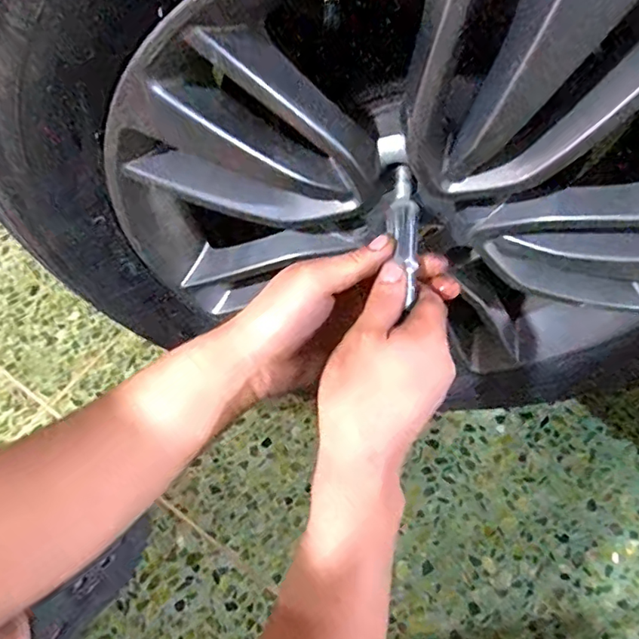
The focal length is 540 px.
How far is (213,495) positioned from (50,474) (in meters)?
0.40

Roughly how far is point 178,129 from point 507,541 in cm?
59.4

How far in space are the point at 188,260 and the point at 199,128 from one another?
15.4cm

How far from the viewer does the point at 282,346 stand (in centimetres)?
36.1

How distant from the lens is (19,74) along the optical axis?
0.32 metres

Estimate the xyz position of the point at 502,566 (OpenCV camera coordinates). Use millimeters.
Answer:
(227, 305, 641)

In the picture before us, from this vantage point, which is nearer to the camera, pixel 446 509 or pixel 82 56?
pixel 82 56

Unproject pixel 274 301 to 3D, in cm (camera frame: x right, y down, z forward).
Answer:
(-2.8, -1.1, 35.5)

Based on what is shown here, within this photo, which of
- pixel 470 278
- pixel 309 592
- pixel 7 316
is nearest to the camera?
pixel 309 592

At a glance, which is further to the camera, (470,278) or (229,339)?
(470,278)

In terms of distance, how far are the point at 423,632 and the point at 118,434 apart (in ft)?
1.53

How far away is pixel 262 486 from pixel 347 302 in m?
0.42

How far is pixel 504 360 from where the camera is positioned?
580mm

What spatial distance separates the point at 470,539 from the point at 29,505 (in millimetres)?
522

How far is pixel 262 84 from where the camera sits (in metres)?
0.34

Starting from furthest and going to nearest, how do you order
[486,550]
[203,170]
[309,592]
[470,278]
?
[486,550] → [470,278] → [203,170] → [309,592]

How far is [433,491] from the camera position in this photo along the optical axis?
695 millimetres

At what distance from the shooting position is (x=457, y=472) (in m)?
0.70

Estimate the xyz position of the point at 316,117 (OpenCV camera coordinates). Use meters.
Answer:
(-0.001, -0.133, 0.368)

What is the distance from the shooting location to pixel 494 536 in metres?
0.66

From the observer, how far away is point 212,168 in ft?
1.31

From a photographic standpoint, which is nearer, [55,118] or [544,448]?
[55,118]

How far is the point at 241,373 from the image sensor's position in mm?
361
